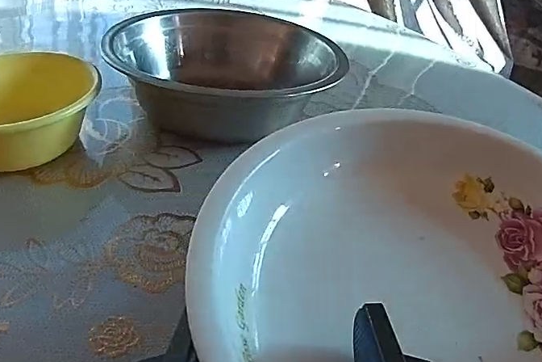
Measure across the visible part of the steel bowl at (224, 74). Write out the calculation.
Actual size ~ 14.1 cm
Opposite edges: (103, 58), (328, 90)
Size in the image = sqrt((328 - 103)**2 + (90 - 58)**2) = 227 px
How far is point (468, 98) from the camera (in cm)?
46.6
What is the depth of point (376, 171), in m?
0.165
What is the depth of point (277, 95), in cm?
28.4
